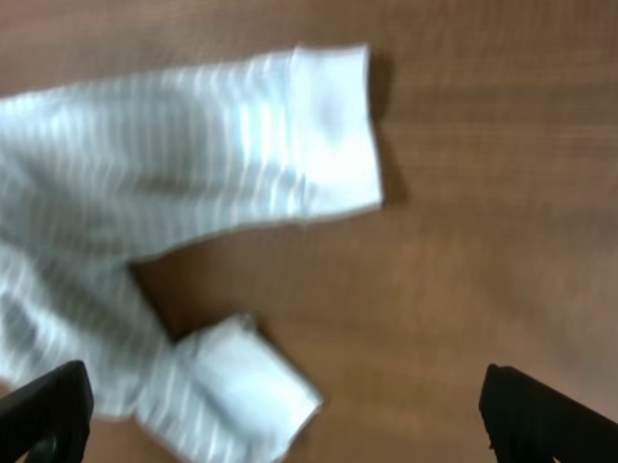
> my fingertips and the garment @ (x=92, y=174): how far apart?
about 8.2 in
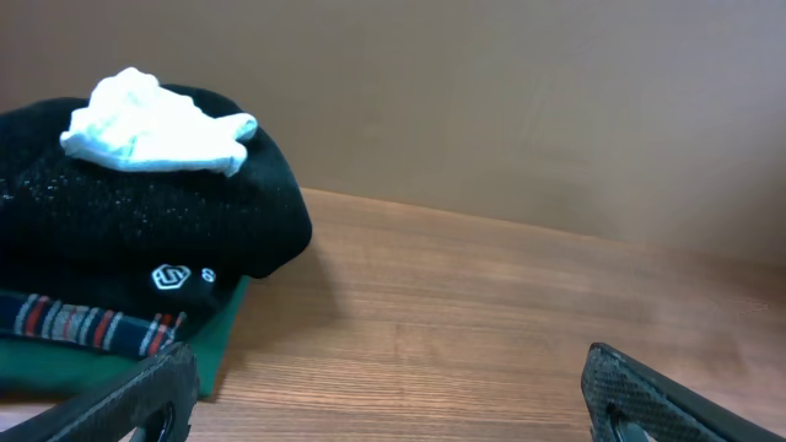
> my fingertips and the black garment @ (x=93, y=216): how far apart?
about 9.3 in
